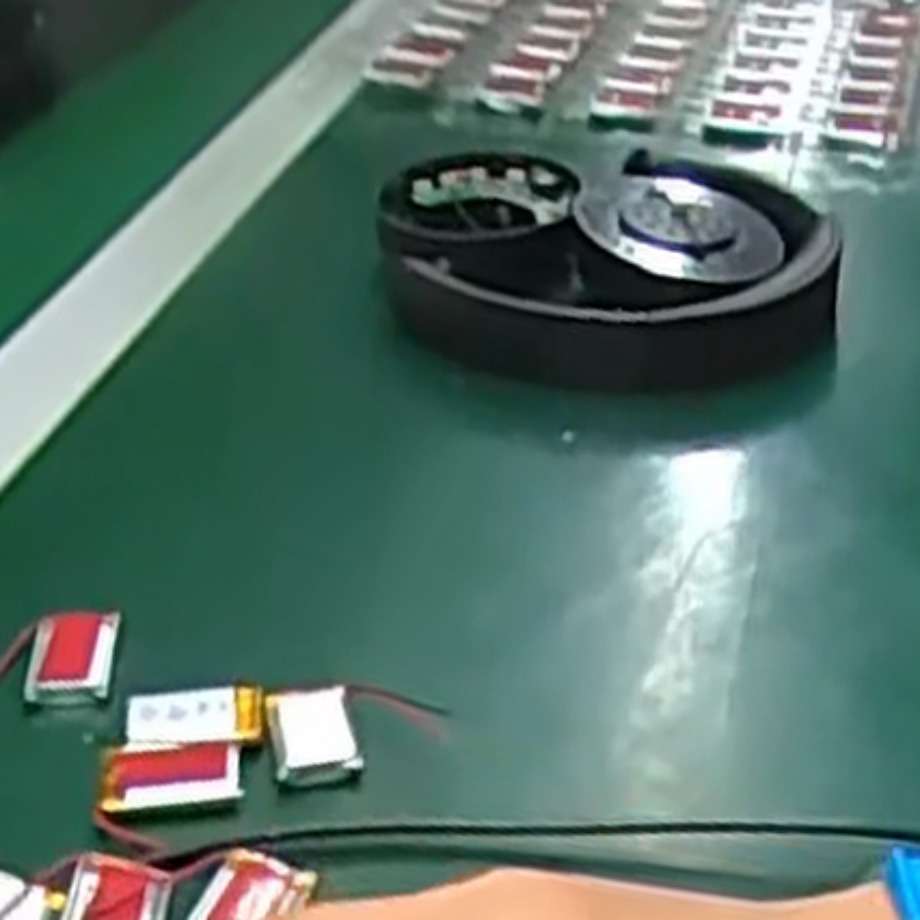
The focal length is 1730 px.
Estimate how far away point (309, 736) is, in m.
0.41
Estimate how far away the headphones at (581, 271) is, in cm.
65.0
